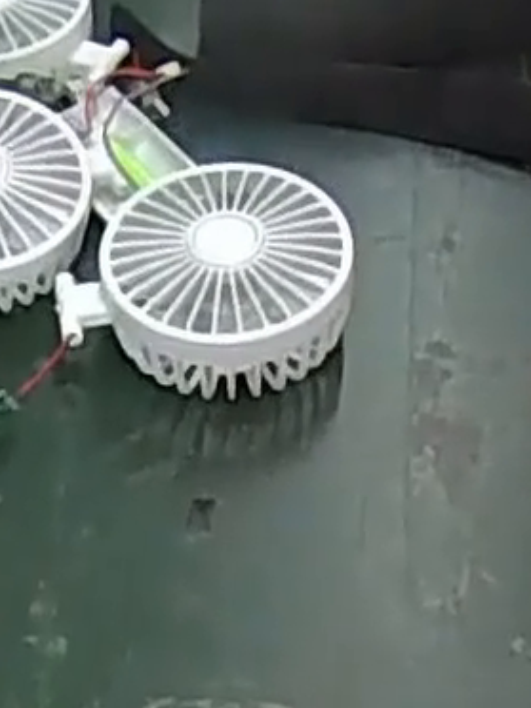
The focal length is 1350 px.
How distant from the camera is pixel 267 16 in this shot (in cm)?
57.6

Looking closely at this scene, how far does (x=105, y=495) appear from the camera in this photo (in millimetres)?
461

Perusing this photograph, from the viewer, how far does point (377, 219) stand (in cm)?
53.8

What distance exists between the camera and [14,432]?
48.0 cm

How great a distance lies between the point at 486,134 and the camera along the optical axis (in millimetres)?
552

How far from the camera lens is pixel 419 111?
1.840ft

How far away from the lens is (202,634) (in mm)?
425

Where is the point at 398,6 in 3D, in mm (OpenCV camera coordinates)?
(57, -150, 578)

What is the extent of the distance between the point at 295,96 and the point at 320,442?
17.5cm

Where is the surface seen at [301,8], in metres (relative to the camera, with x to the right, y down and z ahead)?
(0.016, -0.149, 0.576)

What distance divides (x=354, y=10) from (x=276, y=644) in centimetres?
28.7

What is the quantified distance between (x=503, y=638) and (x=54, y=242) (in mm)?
204

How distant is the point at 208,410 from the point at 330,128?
0.158m

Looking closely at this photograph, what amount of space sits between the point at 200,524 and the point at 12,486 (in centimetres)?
6.8

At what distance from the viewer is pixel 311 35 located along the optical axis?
57.9cm

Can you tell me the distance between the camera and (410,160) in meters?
0.562

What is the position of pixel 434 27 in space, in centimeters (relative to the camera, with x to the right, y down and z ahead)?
(7.4, -14.3, 58.8)
